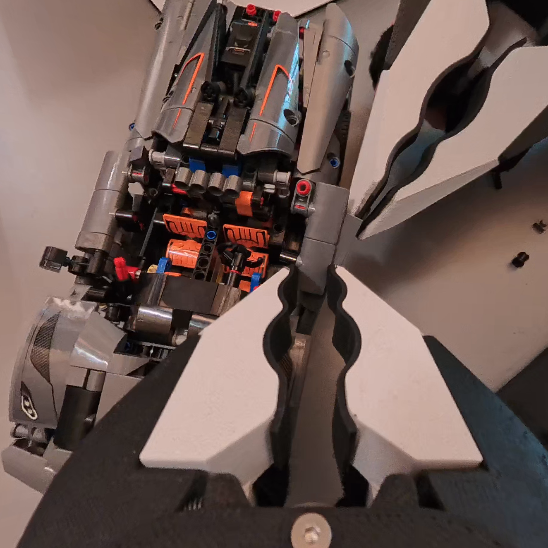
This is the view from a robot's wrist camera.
Looking through the camera, point <306, 246> is about 151 mm away.
distance from point <56, 406> to point <306, 246> is roughly 122 mm
The distance between the camera and point <356, 434> comes out to 64 mm.
In this image, the depth of point <26, 50> is roughly 307 mm.
Of point <483, 204> and point <102, 454>, the more distant from the viewpoint is point <483, 204>.
Relative to the camera, point <56, 406> sits at a depth of 142 mm.
